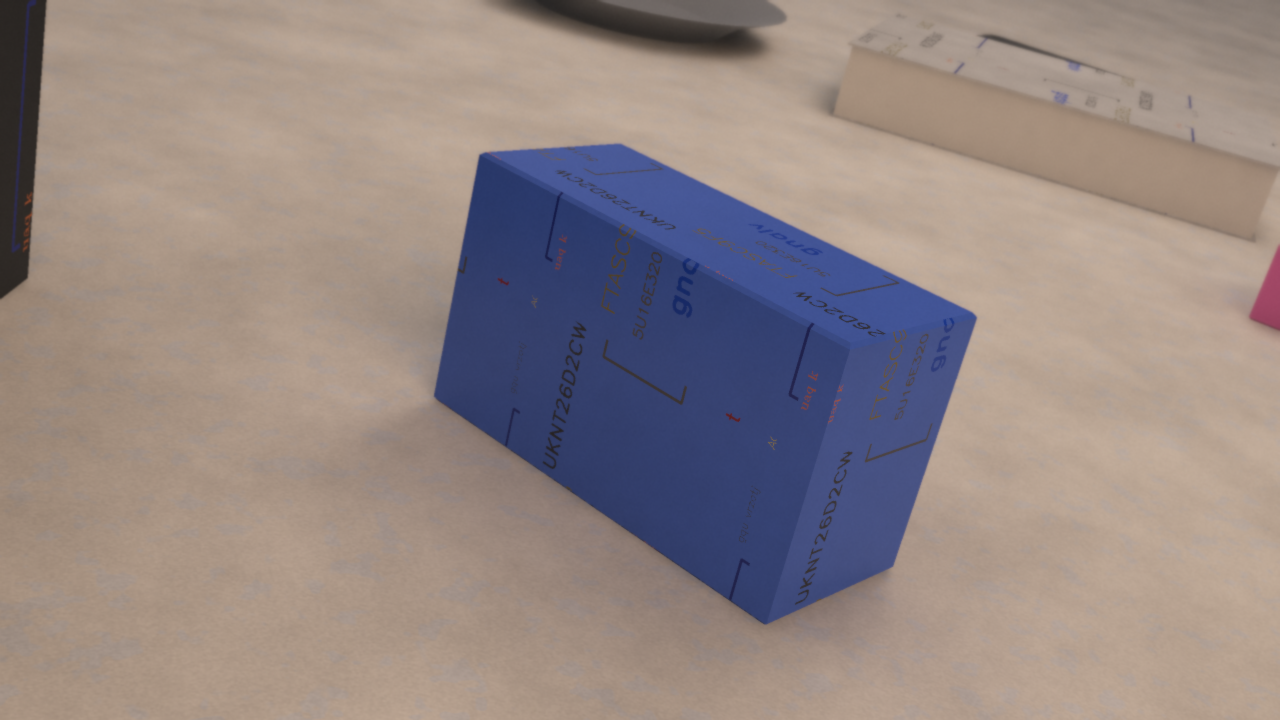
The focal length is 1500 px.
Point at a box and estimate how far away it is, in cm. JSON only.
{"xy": [698, 369], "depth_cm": 26.3}
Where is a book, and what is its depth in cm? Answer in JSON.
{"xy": [1062, 123], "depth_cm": 62.4}
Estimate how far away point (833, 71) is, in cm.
74.8
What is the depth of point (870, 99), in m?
0.646
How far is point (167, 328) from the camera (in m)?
0.317
